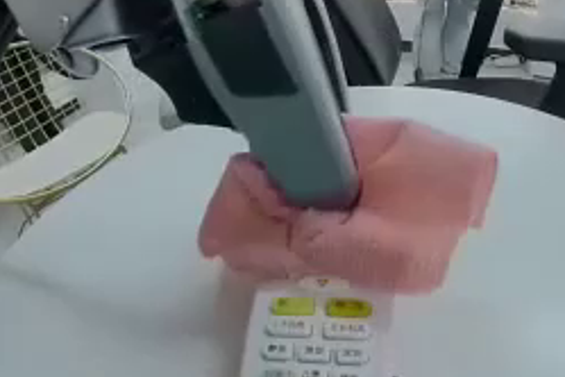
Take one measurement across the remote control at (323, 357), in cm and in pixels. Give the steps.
Real size ≈ 4.8 cm
Endpoints: (245, 350), (388, 363)
Size in the image = √((388 − 245)² + (363 − 350)²) = 144 px
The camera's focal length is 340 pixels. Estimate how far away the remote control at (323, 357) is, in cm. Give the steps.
Depth = focal length × real size ÷ size in the image = 340 × 4.8 ÷ 144 = 11.3 cm
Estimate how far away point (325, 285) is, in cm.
11.8
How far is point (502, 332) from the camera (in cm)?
13.1
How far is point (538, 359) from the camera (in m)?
0.120
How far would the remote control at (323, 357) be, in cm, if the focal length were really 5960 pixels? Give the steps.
Depth = focal length × real size ÷ size in the image = 5960 × 4.8 ÷ 144 = 198.7 cm
